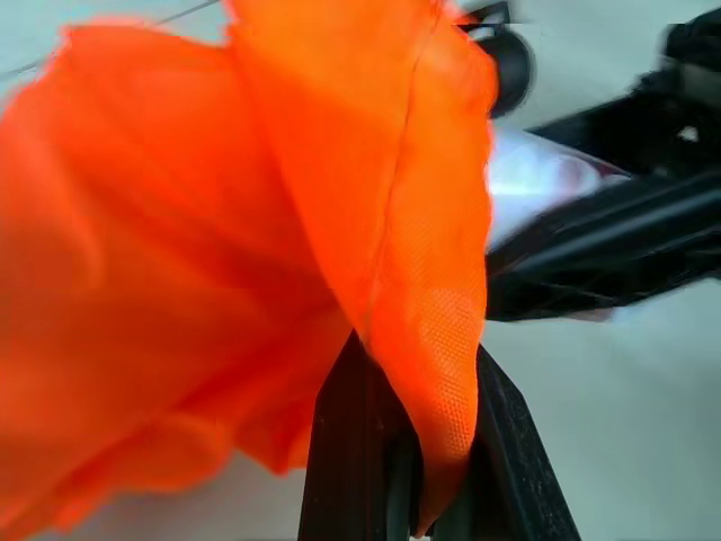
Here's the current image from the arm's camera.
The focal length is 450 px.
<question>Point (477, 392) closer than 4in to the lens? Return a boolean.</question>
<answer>true</answer>
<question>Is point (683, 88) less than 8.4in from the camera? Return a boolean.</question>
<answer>true</answer>
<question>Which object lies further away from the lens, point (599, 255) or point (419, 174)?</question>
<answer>Comparing point (599, 255) with point (419, 174), the object at greater depth is point (599, 255).</answer>
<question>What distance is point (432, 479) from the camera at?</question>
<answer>In camera coordinates, point (432, 479) has a depth of 2.5in.</answer>
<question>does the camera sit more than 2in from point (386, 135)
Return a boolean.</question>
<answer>true</answer>
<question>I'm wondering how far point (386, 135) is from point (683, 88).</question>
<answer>As the crow flies, point (683, 88) to point (386, 135) is 3.5in.</answer>
